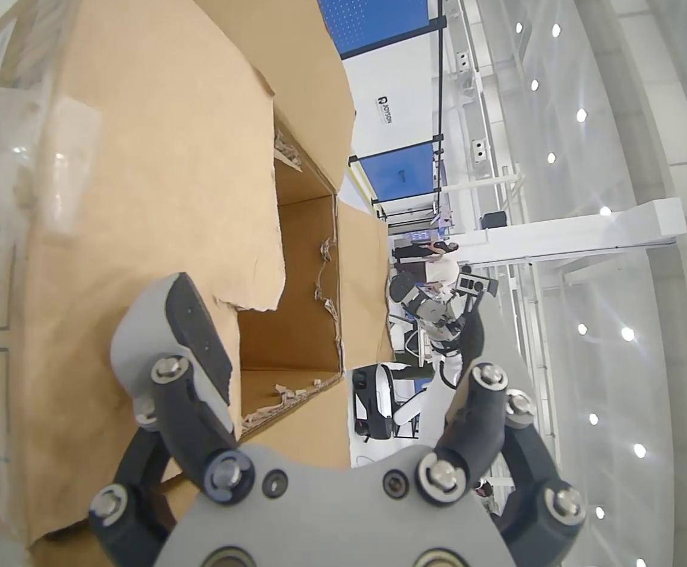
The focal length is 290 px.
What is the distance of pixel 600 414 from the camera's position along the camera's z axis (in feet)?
16.009

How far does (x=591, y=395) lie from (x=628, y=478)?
4.649 ft

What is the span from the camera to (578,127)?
15.998 feet

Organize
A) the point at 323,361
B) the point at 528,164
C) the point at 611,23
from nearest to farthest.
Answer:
the point at 323,361 < the point at 611,23 < the point at 528,164

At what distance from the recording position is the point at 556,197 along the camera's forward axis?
550.3 centimetres

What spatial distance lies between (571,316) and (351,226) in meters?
6.816

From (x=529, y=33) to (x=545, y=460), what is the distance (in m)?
8.121

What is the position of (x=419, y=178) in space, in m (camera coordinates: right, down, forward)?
(1.002, -1.374, 3.769)

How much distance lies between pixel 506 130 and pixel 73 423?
7263mm

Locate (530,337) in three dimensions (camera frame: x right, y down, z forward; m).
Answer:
(3.870, 1.127, 5.943)

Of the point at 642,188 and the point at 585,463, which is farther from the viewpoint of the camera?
the point at 585,463

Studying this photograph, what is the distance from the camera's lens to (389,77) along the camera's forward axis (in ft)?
7.450

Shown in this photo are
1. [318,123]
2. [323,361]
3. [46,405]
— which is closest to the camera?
[46,405]

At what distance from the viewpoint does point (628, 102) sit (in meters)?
4.005

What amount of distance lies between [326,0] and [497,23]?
6.149m

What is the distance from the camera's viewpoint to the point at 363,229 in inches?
17.24

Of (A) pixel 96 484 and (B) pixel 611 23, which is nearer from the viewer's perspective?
(A) pixel 96 484

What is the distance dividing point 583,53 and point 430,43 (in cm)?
478.8

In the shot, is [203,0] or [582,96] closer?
[203,0]

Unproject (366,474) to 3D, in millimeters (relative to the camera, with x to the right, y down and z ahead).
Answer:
(5, 41, 61)

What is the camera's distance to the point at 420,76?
2262mm

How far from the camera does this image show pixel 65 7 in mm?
90

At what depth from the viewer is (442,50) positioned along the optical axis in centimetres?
204.0
